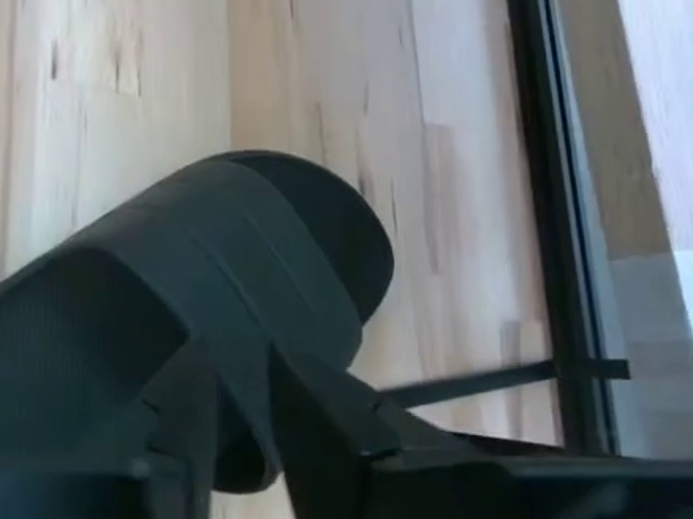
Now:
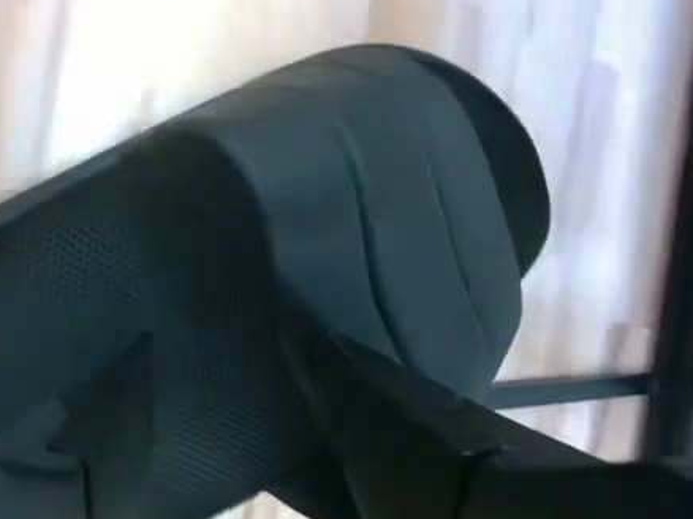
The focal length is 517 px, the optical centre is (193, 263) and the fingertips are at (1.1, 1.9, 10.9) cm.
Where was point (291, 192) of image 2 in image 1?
[171, 276]
